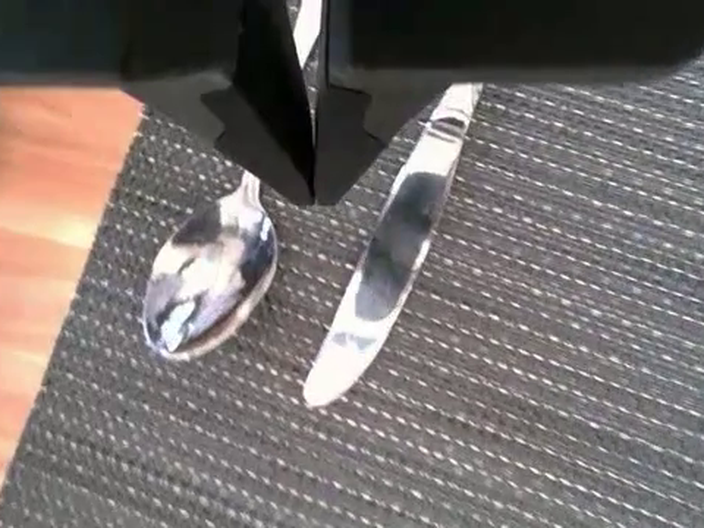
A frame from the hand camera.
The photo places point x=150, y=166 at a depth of 7 in.
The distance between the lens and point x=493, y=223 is 7 in.
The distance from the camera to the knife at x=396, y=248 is 7 in.
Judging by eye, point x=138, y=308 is 7 in from the camera.
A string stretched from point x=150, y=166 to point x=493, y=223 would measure 5 in.
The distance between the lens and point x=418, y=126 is 7 in.
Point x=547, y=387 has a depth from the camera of 6 in.
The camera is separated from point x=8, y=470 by 7 in.
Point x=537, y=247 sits 6 in from the camera.
